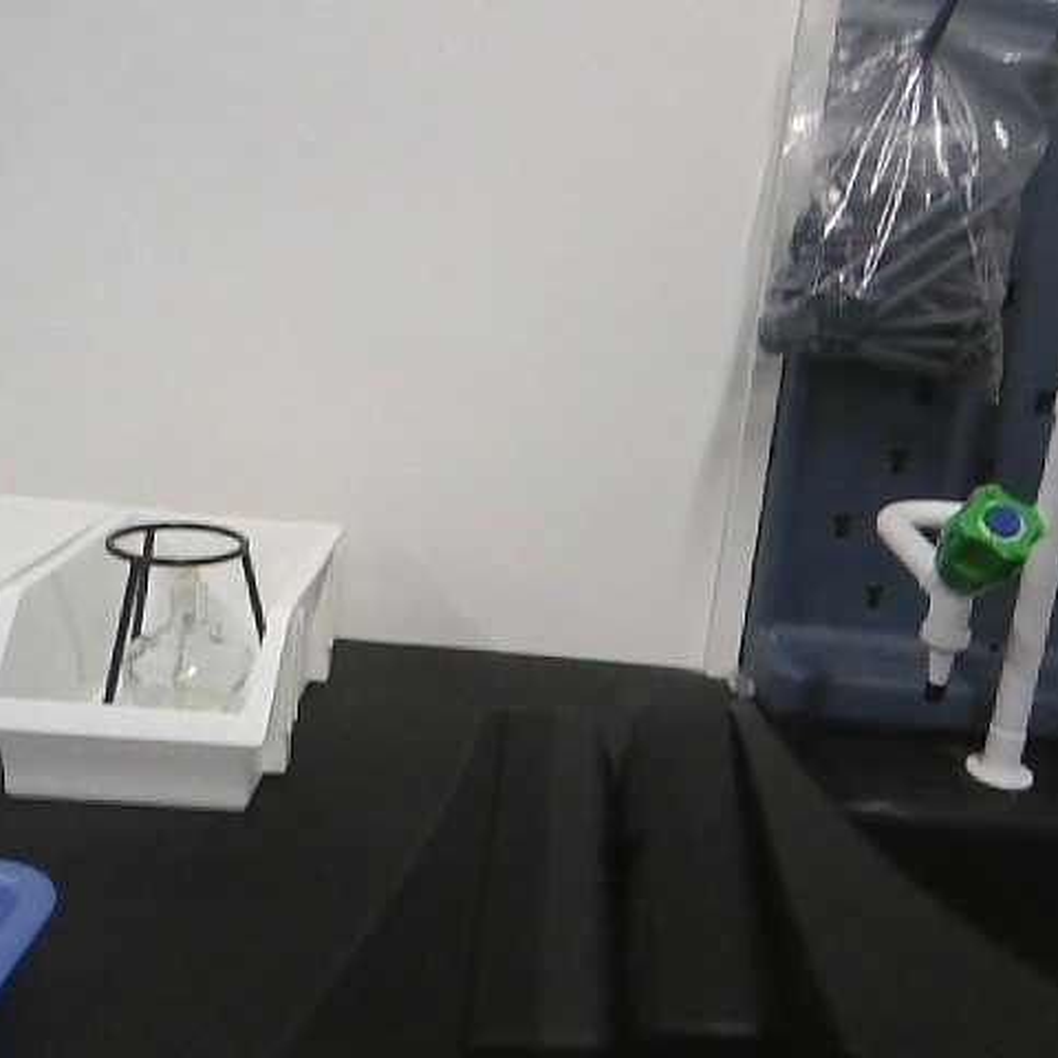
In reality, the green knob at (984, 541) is 0.038 m wide.
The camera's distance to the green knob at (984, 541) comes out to 0.511 m.
